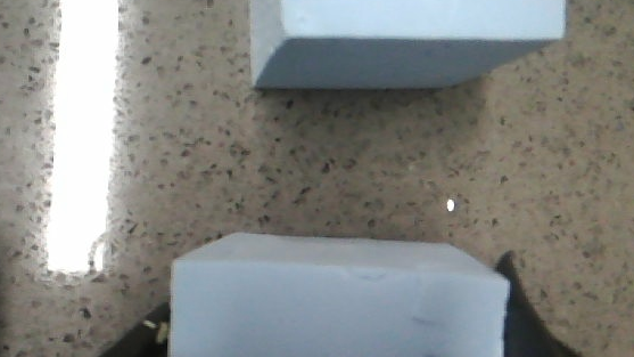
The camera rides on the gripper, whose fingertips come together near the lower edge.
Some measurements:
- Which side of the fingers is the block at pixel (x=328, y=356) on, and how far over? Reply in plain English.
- Something like 1 millimeter left.
